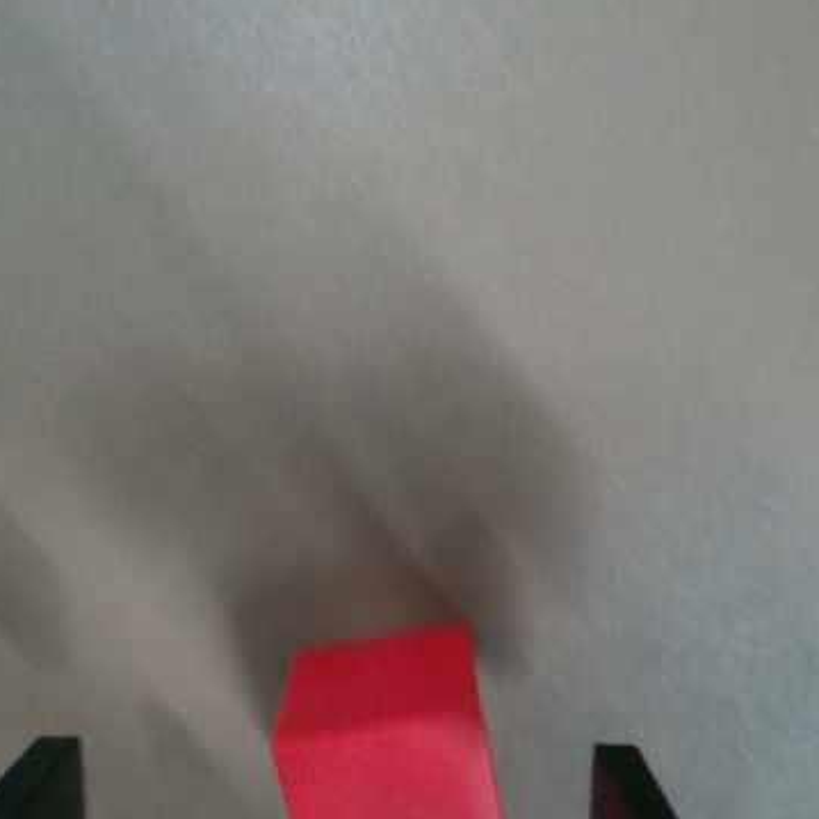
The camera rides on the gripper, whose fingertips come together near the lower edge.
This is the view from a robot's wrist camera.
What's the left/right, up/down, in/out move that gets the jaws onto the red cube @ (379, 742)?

0.008 m to the right; 0.020 m up; 0.020 m back

